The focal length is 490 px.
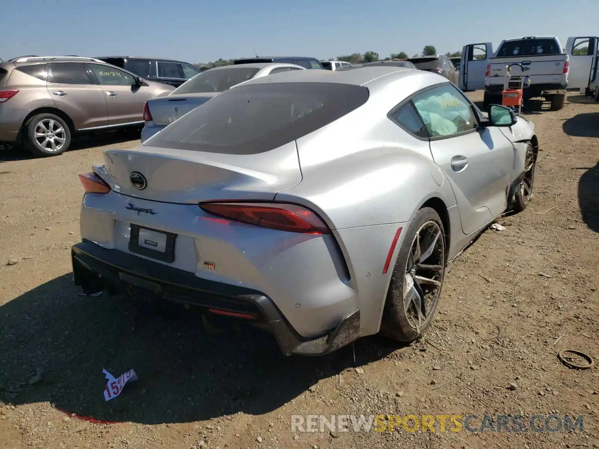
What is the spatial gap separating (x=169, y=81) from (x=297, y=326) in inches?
455

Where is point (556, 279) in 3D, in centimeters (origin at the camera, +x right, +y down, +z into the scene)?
(195, 41, 368)

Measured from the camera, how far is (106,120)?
31.7 feet

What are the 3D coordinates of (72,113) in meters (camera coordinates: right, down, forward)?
(-4.23, -2.07, 9.05)

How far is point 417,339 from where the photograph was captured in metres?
3.01

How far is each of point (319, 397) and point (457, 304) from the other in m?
1.37

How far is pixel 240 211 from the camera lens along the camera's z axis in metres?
2.21

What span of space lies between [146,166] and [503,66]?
12.1 meters

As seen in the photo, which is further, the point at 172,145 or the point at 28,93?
the point at 28,93

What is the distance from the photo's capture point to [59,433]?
7.64 feet

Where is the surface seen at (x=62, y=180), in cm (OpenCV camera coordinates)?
(-348, -65, 713)

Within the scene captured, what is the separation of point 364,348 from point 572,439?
1.13 m

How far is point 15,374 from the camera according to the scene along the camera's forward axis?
109 inches

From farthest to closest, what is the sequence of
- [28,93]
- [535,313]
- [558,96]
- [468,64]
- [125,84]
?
1. [468,64]
2. [558,96]
3. [125,84]
4. [28,93]
5. [535,313]

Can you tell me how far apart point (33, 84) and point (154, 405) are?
803cm

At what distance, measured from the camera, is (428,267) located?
9.90ft

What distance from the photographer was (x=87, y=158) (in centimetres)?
867

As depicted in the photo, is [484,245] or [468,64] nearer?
[484,245]

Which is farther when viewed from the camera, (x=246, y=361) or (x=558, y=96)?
(x=558, y=96)

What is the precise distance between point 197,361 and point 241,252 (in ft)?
3.27

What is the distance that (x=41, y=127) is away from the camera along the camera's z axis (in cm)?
867

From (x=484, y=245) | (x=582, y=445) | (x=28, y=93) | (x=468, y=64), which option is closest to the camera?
(x=582, y=445)

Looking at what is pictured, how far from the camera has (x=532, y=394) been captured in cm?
248
